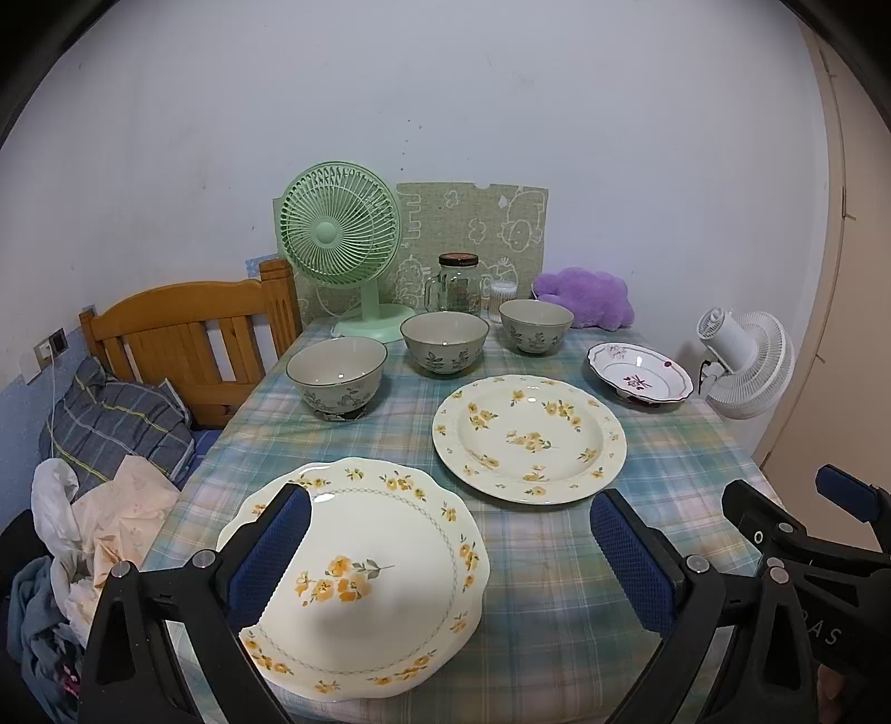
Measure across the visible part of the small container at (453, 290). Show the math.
Real span ≈ 9.9 cm
Edge pixels: (426, 280), (480, 284)
Apparent span = √((480 - 426)² + (284 - 280)²) = 54 px
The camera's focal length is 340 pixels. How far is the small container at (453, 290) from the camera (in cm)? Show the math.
Depth = focal length × real span / apparent span = 340 × 9.9 / 54 = 62.3 cm
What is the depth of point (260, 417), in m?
0.41
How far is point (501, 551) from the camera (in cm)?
26.2
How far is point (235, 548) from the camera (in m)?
0.07
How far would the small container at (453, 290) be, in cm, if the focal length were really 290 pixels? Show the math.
Depth = focal length × real span / apparent span = 290 × 9.9 / 54 = 53.2 cm
